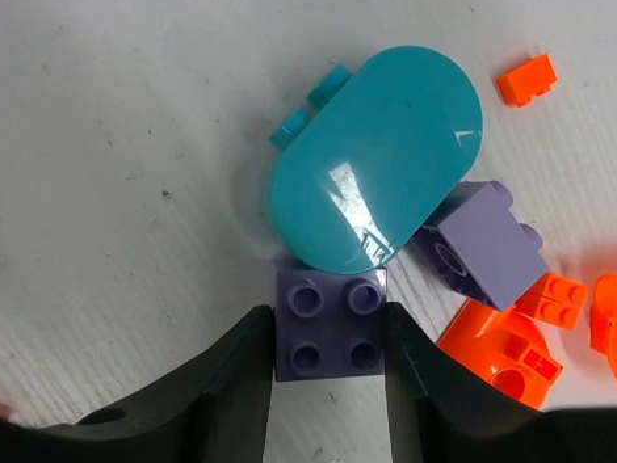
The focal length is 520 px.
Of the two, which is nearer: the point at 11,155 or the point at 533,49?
the point at 11,155

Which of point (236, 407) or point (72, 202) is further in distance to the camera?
point (72, 202)

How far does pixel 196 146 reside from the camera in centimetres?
15.0

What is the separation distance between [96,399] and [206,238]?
0.183ft

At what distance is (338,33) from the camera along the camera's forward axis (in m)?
0.154

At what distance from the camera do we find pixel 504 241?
136mm

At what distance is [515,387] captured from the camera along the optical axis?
0.164m

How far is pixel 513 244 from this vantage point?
5.38 inches

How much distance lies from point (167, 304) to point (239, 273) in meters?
0.022

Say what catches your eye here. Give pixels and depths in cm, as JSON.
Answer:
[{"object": "purple four-stud brick", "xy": [330, 320], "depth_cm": 13.9}, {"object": "lilac brick", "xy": [483, 245], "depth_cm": 13.5}]

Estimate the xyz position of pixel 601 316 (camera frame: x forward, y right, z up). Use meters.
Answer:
(0.165, 0.098, -0.029)

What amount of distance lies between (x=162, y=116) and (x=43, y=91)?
0.030 metres

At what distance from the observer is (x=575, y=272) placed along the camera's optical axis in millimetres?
176

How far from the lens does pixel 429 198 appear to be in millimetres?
130

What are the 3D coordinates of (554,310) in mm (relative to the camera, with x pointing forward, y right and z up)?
(160, 79, -25)

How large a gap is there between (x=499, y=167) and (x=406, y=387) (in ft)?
0.334

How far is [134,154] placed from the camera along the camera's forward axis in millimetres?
147

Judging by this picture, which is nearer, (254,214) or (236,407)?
(236,407)
